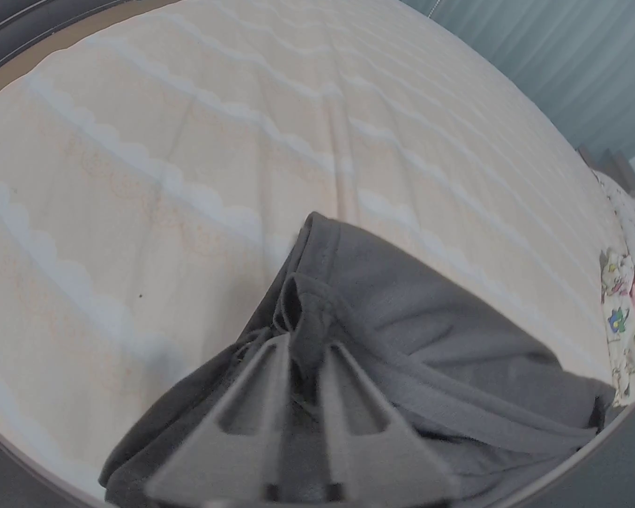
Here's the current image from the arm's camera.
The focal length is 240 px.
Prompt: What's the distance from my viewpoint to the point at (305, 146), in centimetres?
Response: around 16.3 centimetres

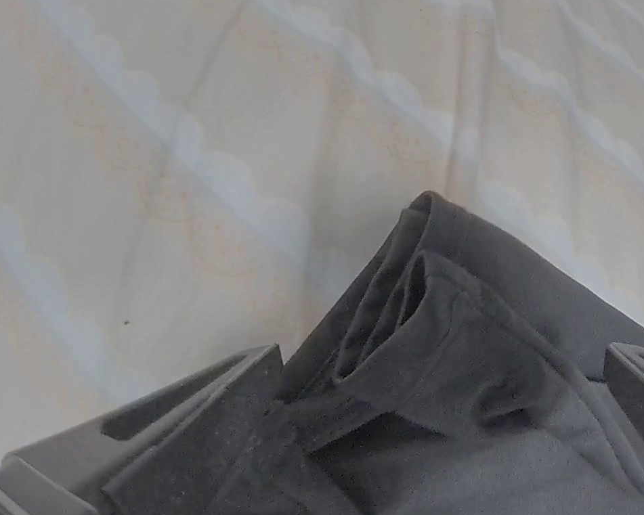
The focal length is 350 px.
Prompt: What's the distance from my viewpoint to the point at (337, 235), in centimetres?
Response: around 12.9 centimetres

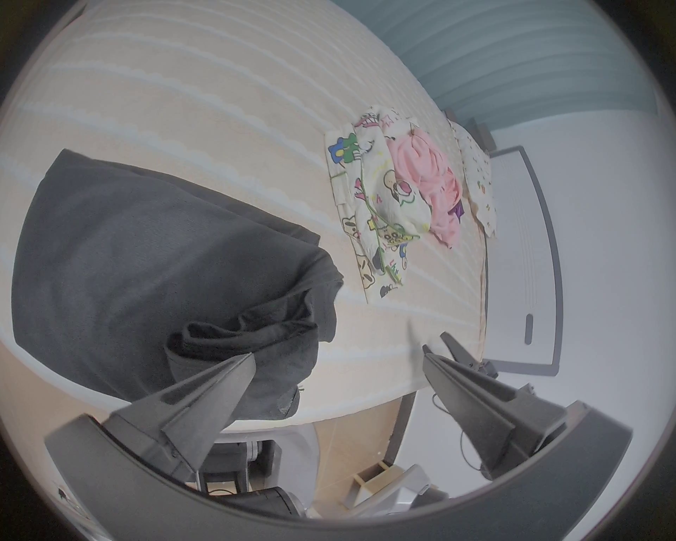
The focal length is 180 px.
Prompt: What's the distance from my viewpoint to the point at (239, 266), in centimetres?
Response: around 13.7 centimetres

